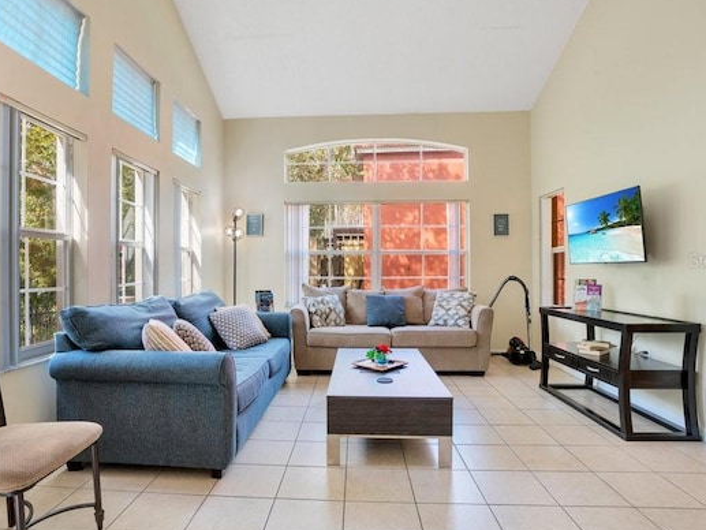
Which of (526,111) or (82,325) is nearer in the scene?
(82,325)

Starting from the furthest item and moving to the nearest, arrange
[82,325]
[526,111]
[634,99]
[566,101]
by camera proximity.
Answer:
[526,111] → [566,101] → [634,99] → [82,325]

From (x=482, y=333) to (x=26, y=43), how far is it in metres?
4.25

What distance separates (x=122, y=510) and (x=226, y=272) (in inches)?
144

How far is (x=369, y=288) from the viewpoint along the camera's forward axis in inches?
214

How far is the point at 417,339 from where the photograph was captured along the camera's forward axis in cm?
428

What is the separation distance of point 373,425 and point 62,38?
3093 mm

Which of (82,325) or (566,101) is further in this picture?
(566,101)

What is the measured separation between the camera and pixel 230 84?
15.6 feet

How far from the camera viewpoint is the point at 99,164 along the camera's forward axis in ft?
9.22

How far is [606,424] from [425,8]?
3813 mm

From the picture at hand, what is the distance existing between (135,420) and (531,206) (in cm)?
486

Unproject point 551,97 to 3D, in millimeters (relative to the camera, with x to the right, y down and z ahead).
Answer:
(2225, -1891, 4724)

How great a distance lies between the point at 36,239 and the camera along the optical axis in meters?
2.40

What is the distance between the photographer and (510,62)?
4.52 meters

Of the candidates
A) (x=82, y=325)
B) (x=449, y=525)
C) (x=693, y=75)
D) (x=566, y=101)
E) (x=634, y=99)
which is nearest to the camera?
(x=449, y=525)

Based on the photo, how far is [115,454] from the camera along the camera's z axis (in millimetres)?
2200

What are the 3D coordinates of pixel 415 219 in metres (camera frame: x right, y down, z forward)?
(0.81, -0.60, 5.43)

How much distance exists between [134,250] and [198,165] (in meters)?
1.59

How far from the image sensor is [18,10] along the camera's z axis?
2.19 m

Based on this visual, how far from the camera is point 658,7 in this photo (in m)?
3.06

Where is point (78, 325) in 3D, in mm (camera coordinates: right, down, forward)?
(-1528, 337, 2216)

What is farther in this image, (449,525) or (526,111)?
(526,111)
